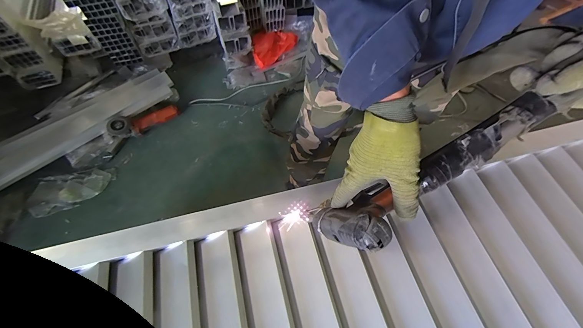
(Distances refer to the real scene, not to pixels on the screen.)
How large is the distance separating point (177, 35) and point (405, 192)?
1.337 meters

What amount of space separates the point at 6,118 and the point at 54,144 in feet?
1.422

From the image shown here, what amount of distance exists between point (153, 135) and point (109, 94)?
264mm

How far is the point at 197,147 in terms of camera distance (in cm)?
115.9

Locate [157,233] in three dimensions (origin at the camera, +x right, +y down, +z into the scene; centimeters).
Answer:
(-25.4, 13.3, 50.0)

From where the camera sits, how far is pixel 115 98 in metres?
1.141

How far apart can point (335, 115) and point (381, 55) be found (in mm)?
313

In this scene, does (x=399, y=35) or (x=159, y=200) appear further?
(x=159, y=200)

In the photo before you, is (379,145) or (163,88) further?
(163,88)

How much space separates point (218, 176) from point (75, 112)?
0.671 m

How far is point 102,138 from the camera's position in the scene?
1122 mm

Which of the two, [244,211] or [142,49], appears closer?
[244,211]

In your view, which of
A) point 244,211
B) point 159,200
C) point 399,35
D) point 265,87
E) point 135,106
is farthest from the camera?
point 265,87

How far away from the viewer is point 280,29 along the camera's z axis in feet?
4.522

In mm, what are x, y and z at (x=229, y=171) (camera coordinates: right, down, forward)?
(-260, 33, 1101)

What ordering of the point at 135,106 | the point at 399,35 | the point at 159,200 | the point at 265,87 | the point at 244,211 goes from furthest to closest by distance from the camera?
the point at 265,87 > the point at 135,106 > the point at 159,200 > the point at 244,211 > the point at 399,35

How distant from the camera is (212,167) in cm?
111.6

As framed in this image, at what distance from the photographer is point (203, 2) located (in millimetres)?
1166

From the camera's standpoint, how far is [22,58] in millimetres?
1115

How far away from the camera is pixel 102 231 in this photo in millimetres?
928

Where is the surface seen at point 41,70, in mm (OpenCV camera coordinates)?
(-1108, -415, 1166)

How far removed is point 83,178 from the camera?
1.076m

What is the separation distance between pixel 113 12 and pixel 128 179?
0.677 metres
